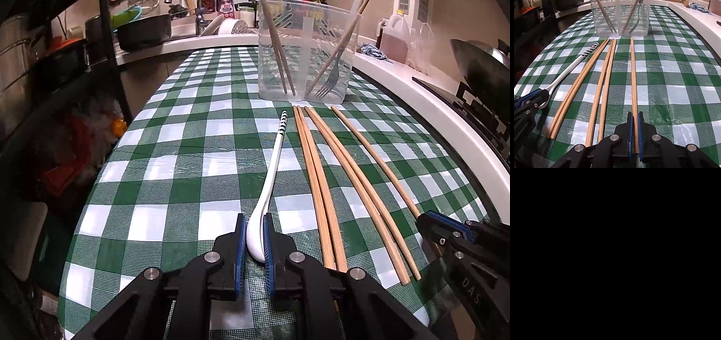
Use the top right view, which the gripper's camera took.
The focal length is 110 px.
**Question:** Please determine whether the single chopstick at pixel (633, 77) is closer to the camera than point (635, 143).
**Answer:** No.

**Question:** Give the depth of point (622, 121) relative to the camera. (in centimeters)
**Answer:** 12.8 centimeters.

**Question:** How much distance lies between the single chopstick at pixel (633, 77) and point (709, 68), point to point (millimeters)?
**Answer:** 152 millimeters.

